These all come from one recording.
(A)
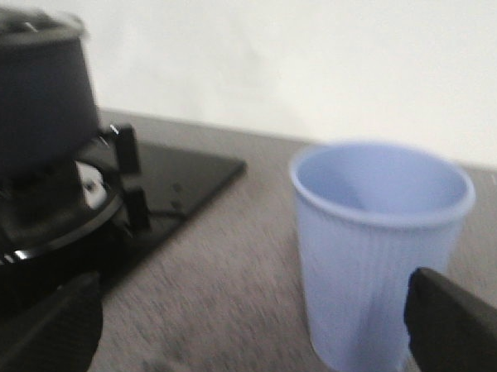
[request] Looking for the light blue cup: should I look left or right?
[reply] Right
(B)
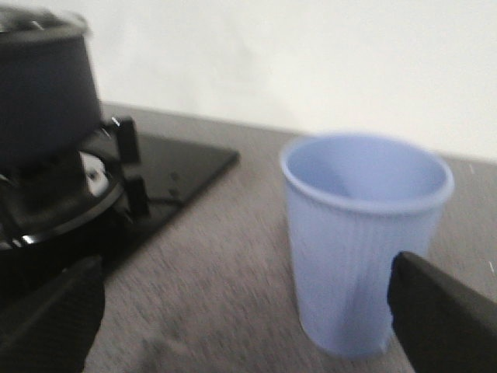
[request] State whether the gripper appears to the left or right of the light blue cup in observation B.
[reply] Left
